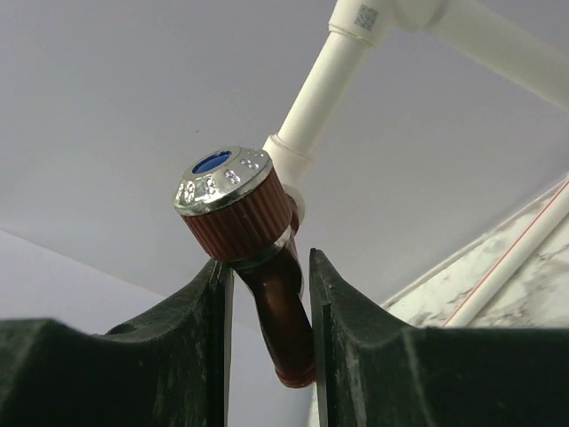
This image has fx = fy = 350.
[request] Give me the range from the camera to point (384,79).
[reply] 45.2 centimetres
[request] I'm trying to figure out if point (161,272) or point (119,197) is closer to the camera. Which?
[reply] Point (119,197)
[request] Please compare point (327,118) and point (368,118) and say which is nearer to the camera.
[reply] Point (327,118)
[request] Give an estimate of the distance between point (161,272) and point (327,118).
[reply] 73.9 centimetres
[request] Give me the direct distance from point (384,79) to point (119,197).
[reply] 52.8 centimetres
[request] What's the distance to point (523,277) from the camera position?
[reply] 47.1 centimetres
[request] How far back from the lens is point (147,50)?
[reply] 45.8 centimetres
